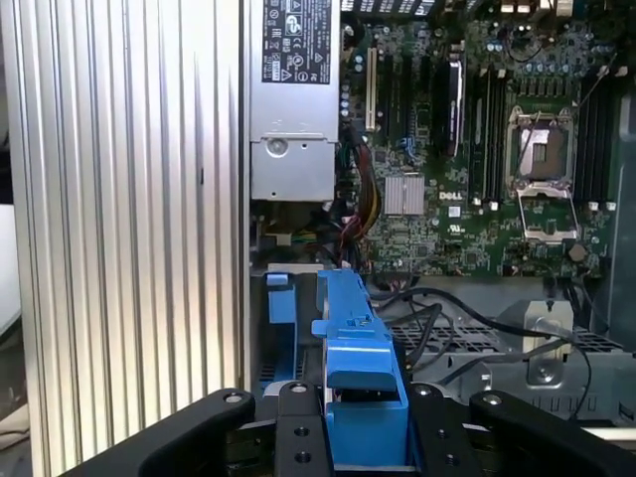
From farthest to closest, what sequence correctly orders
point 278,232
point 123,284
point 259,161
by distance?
1. point 123,284
2. point 278,232
3. point 259,161

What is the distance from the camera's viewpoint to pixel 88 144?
18.86 inches

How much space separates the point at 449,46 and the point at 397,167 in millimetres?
133

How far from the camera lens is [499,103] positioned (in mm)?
448

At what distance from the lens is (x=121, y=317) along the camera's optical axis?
1.628 feet

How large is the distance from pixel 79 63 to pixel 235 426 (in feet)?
1.70

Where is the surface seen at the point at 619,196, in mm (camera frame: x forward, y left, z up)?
(457, -354, 56)

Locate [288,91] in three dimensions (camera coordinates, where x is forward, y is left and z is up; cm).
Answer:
(29.7, 2.2, 11.5)

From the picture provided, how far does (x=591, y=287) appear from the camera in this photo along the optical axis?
0.48m

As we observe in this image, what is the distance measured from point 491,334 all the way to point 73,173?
1.755ft

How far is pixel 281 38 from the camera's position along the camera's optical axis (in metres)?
0.29

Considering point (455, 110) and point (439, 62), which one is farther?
point (439, 62)

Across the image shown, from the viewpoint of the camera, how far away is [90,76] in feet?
1.53

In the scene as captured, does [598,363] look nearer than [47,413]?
Yes

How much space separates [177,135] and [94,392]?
0.34m

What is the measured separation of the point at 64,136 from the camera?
0.48 meters

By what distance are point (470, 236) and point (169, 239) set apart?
1.201 feet

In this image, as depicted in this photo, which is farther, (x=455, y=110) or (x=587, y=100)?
(x=587, y=100)

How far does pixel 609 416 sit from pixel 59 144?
0.70m

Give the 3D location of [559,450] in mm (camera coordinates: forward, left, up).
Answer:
(88, -55, -47)

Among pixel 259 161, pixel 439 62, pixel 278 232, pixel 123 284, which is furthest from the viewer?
pixel 123 284

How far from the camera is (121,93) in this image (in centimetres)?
46.9

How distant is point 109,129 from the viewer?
477 mm
